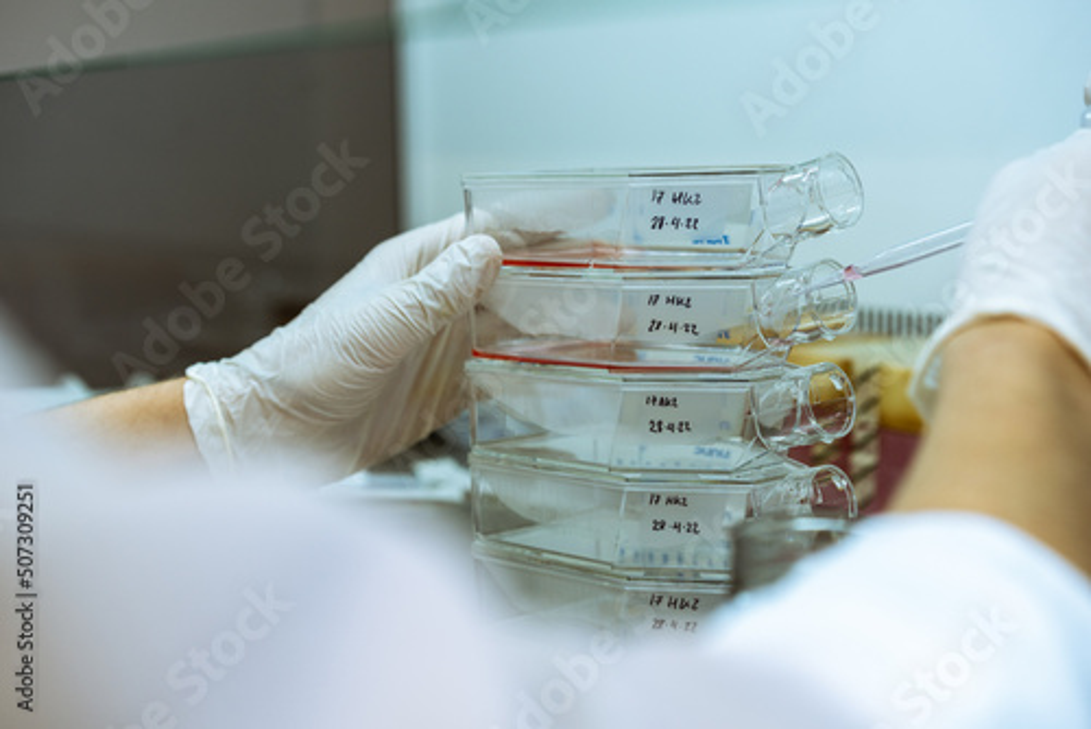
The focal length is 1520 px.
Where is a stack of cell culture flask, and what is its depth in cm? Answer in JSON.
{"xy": [651, 383], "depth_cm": 51.6}
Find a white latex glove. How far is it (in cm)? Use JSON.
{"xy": [350, 363], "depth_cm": 60.9}
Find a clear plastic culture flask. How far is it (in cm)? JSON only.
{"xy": [664, 210], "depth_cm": 52.2}
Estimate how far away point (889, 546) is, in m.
0.380
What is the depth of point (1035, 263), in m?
0.429
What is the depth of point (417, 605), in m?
0.459
